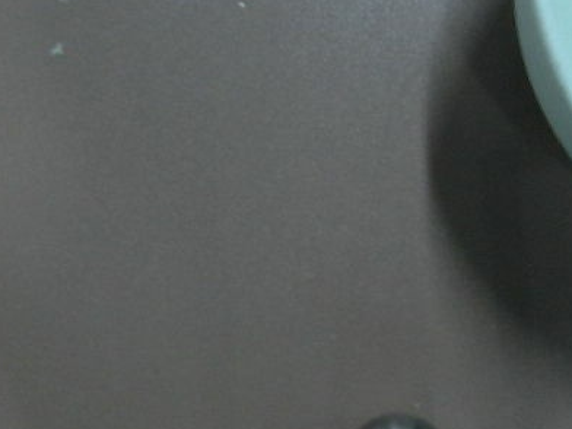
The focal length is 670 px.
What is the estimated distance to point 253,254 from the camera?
16.8cm

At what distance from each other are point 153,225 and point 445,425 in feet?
0.286

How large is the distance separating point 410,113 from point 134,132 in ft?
0.226

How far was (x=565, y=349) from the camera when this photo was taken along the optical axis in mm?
165

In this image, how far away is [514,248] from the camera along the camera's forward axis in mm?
166

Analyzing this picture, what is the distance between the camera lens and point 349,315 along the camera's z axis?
0.167m

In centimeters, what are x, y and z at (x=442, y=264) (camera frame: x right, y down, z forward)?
(3.9, 1.3, 16.7)

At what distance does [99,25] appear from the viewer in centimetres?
17.1

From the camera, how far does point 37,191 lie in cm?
17.0

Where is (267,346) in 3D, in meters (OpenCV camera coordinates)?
(-0.004, 0.032, 0.167)

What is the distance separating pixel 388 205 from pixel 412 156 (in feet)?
0.044

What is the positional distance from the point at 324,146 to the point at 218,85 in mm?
31

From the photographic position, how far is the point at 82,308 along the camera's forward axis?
16.9 centimetres

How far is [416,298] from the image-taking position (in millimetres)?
166

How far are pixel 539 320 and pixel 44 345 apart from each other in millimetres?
122

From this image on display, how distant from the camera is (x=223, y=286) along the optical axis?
0.551ft

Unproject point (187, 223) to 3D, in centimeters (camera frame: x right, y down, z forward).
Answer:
(-2.4, 0.2, 16.9)

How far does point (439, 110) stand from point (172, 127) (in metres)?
0.067
